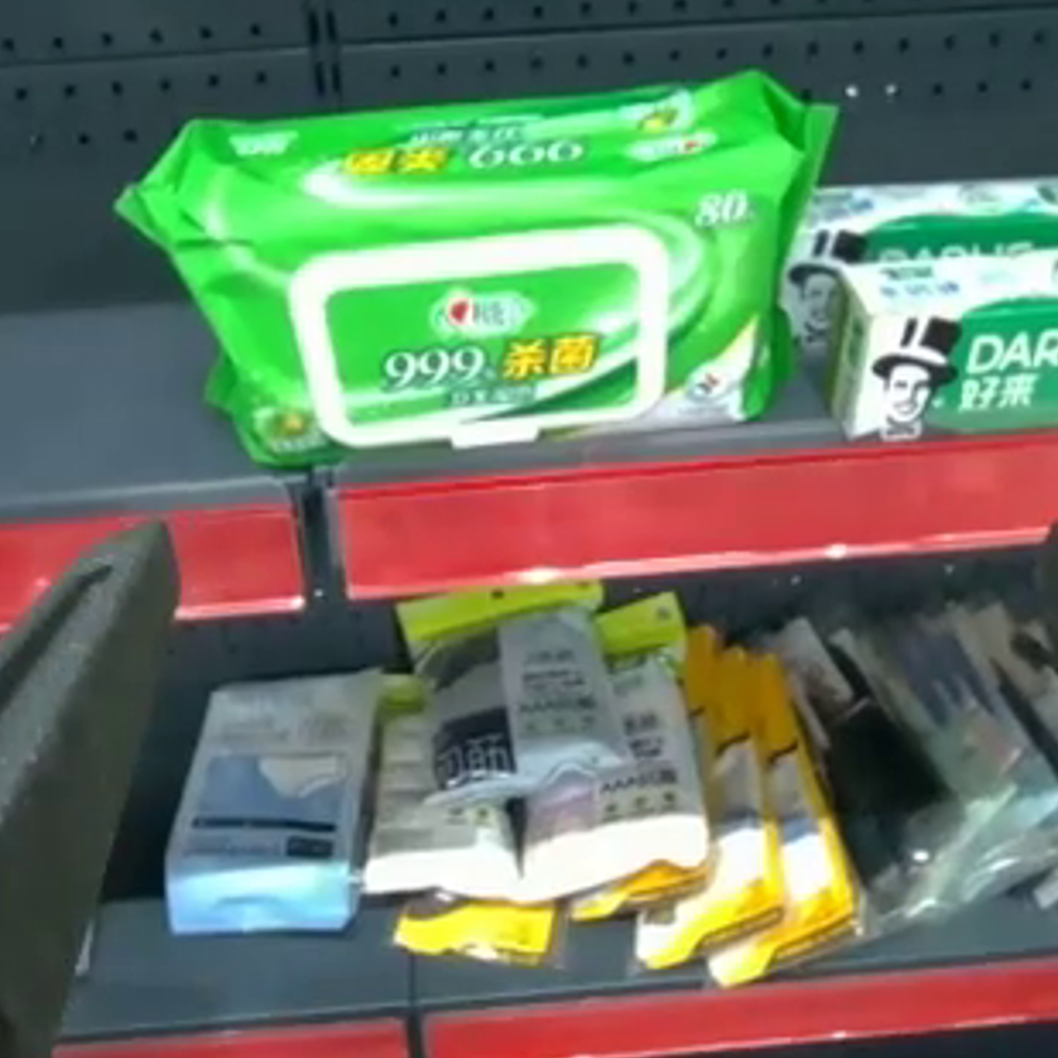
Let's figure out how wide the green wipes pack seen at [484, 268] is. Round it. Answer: 11 cm.
